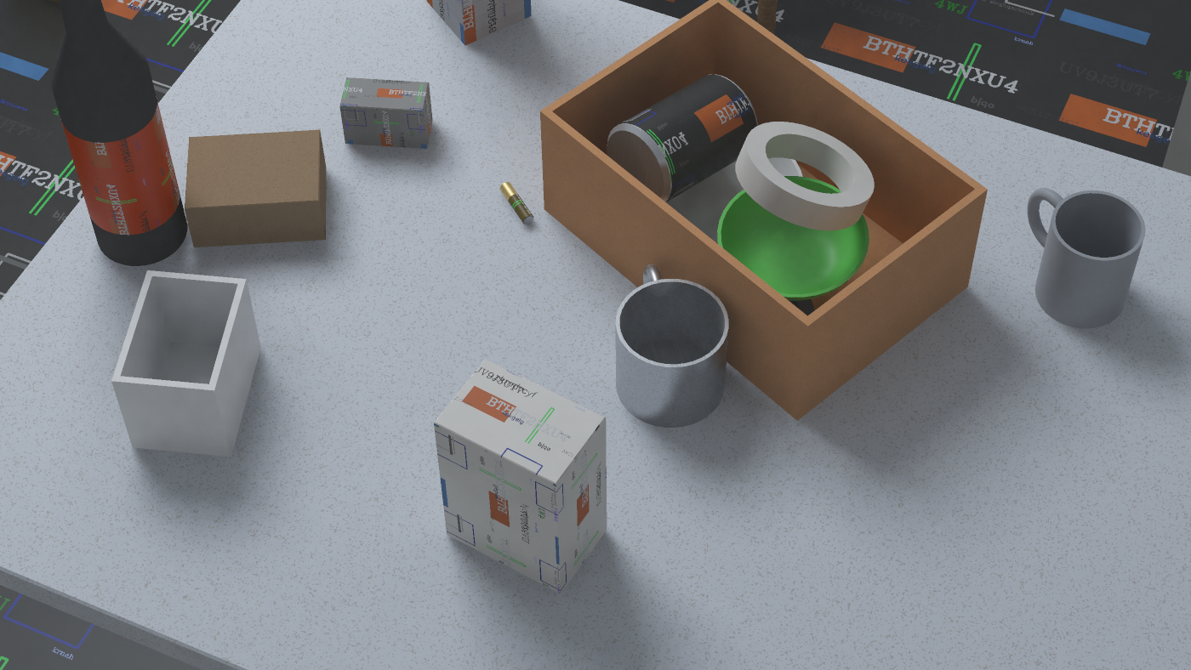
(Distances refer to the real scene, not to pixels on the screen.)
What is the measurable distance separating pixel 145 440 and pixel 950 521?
0.622m

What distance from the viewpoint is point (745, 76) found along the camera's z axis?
1829 millimetres

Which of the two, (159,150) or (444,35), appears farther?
(444,35)

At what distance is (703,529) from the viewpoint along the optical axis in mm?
1618

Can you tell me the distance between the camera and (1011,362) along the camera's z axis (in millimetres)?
1712

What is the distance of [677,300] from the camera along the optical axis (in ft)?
5.523

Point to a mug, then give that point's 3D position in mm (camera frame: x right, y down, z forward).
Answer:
[670,337], at (61, 2, 1721)

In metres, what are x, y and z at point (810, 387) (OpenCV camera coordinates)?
(0.166, 0.040, 1.657)

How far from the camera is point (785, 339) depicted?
1621 mm

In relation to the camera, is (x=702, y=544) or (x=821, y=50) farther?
(x=821, y=50)

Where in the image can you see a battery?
(516, 203)

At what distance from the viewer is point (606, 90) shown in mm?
1759

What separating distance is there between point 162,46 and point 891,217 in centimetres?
172.2

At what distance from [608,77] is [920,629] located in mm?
517

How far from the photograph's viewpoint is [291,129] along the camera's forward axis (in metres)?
1.877

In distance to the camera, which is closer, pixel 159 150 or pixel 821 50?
pixel 159 150

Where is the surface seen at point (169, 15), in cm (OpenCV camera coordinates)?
(-64.6, -48.5, 325.0)

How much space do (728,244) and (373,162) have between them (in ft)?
1.110

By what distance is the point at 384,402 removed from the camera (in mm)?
1694
